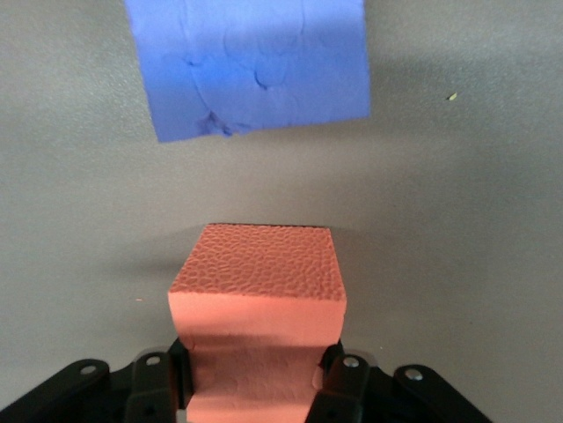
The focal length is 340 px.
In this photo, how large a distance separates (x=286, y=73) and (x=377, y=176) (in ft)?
0.280

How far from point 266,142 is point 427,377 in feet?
0.359

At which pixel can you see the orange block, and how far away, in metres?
(254,273), 0.125 metres

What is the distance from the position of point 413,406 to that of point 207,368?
7.2 cm

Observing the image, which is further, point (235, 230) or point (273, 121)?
point (235, 230)

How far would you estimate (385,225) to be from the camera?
16.8 cm

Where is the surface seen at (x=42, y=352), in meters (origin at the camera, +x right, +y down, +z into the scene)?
(-0.136, 0.077, 0.191)

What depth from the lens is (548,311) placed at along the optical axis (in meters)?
0.187

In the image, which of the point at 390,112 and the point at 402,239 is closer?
the point at 390,112

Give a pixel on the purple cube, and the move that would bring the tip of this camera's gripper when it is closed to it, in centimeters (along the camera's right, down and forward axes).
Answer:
[251, 65], offset (0.2, -10.1, -7.7)

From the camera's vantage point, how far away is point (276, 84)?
89 mm

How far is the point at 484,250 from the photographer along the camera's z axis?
17.4cm

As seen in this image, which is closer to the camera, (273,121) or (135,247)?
(273,121)

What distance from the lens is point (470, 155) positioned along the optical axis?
0.157 meters

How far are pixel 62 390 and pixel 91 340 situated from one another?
10.3 centimetres

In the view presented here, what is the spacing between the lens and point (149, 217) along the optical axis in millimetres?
164

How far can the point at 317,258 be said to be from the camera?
137 millimetres

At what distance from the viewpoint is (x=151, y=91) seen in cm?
8.9

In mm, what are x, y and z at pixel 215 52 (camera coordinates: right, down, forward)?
(-17, -41, 86)
